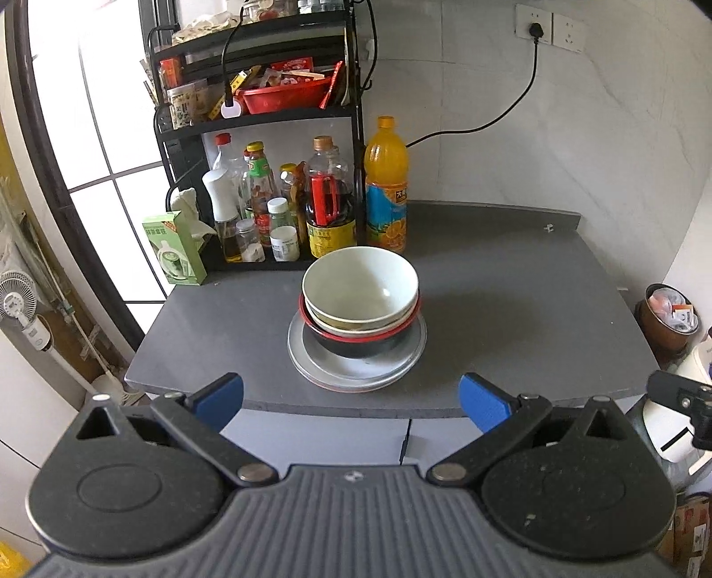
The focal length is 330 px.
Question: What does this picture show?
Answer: A dark gripper with blue pads reaches toward a grey kitchen counter holding stacked bowls, a black rack of bottles and jars, and a large bottle of orange liquid.

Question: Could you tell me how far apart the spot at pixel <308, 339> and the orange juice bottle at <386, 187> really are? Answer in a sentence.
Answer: The actual distance between the spot at pixel <308, 339> and the orange juice bottle at <386, 187> is close to 30.4 centimetres.

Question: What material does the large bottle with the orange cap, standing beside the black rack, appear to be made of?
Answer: Clear plastic

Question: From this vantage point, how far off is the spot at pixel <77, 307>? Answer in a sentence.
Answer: The distance from the camera to the spot at pixel <77, 307> comes out to 109.4 centimetres.

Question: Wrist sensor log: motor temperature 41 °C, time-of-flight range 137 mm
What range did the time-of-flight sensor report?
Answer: 137 mm

